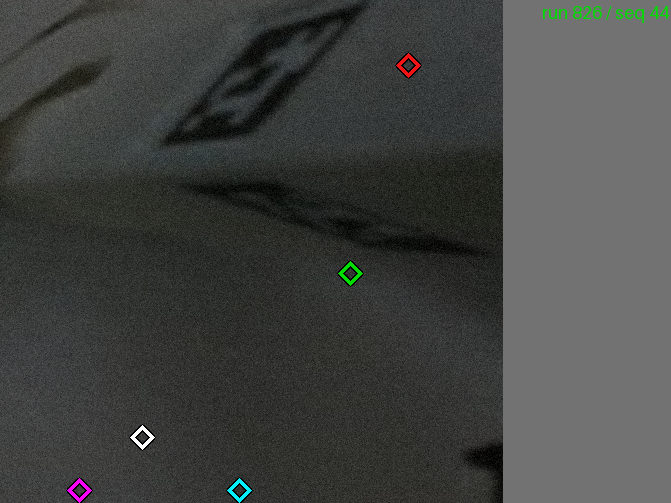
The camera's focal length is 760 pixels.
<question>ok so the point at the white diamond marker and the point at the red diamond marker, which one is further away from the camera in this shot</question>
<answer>the point at the white diamond marker</answer>
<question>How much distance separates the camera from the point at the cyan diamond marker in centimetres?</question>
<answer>19.8 centimetres</answer>
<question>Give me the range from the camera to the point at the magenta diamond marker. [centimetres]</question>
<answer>18.9 centimetres</answer>
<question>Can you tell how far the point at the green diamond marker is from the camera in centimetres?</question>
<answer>20.2 centimetres</answer>
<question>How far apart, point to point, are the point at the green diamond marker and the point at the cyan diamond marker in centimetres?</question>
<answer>5.6 centimetres</answer>
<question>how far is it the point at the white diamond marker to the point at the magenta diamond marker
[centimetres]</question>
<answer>1.5 centimetres</answer>
